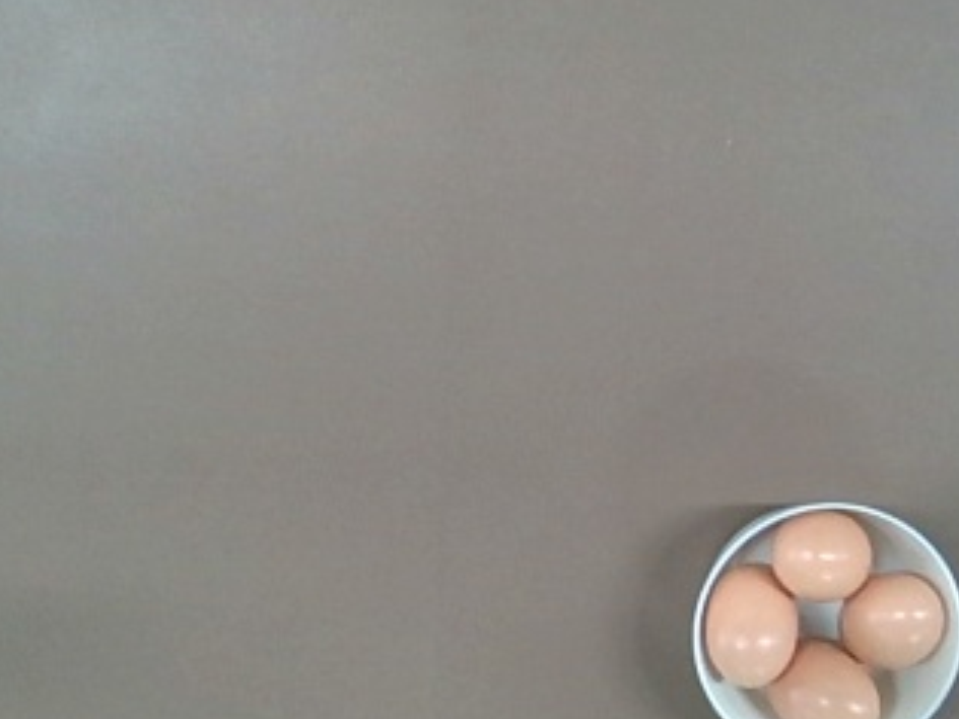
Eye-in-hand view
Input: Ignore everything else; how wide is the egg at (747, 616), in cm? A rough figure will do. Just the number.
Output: 4
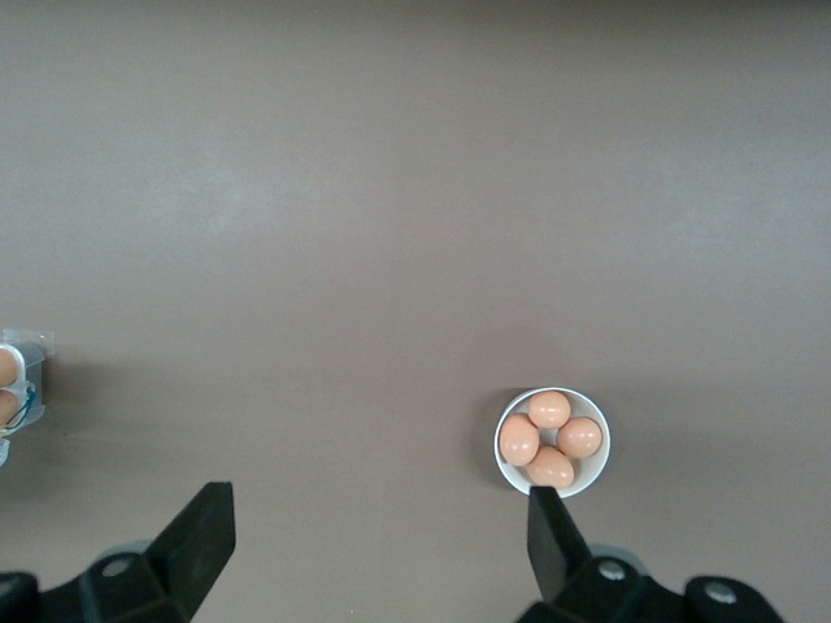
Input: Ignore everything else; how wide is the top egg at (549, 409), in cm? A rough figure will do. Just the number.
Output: 4
